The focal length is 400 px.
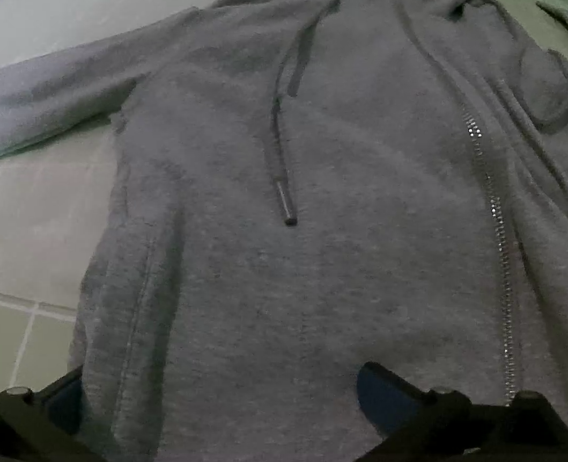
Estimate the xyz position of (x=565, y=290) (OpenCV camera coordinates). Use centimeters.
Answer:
(12.4, 2.2, 13.9)

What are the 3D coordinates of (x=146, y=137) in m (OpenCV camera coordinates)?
(-0.069, -0.049, 0.190)

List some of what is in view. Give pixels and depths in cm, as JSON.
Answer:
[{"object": "grey zip hoodie", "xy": [338, 216], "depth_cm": 16.8}]

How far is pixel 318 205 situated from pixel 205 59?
0.399ft

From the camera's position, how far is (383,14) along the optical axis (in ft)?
0.86

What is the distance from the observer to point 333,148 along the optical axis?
0.19 meters

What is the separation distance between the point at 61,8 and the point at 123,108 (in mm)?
254

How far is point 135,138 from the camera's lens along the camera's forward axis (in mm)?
190

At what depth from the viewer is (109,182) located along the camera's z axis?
0.19 meters

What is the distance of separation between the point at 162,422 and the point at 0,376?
9.1 cm

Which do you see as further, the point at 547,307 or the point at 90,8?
the point at 90,8

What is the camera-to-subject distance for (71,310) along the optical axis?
6.25 inches

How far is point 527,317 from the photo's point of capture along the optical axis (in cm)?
14.5

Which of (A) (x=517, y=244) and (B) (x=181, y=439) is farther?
(A) (x=517, y=244)

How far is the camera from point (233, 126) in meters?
0.19

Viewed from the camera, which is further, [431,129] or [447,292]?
[431,129]

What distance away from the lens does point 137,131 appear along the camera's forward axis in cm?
19.3

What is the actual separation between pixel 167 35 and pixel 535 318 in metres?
0.26
